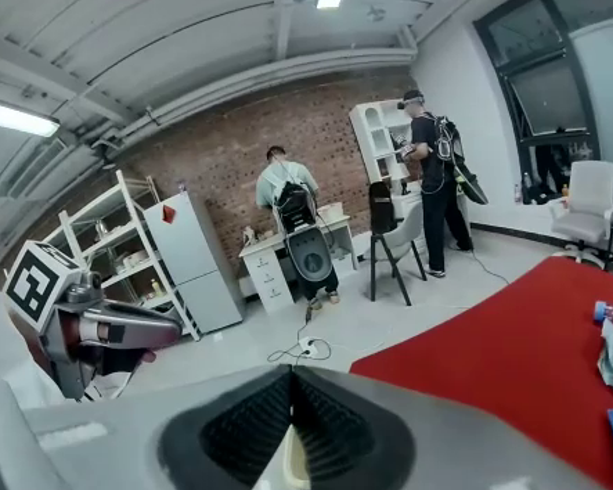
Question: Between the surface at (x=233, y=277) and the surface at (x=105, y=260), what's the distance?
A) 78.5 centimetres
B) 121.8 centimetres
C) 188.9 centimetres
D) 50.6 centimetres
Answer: C

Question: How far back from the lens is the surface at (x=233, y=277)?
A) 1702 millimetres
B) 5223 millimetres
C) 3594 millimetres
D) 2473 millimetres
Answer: D

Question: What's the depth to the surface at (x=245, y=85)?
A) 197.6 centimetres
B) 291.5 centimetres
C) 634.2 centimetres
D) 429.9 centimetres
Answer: A

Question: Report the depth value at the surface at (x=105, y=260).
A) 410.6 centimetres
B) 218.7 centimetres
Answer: B

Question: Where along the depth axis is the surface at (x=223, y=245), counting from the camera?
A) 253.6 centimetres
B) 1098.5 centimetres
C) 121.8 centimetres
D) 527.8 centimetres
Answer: A

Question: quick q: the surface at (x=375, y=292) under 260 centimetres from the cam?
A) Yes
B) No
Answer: A

